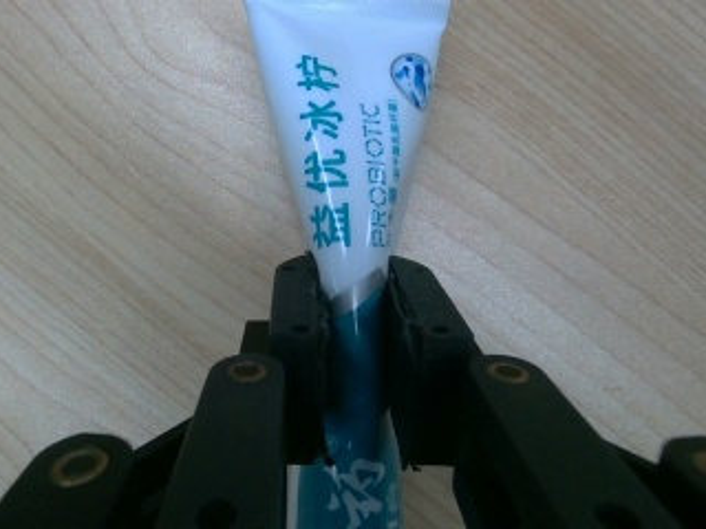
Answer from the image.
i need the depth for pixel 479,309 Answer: Pixel 479,309 sits about 12.2 centimeters away.
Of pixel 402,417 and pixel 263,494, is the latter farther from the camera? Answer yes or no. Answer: no
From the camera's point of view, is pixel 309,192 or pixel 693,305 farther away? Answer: My answer is pixel 693,305.
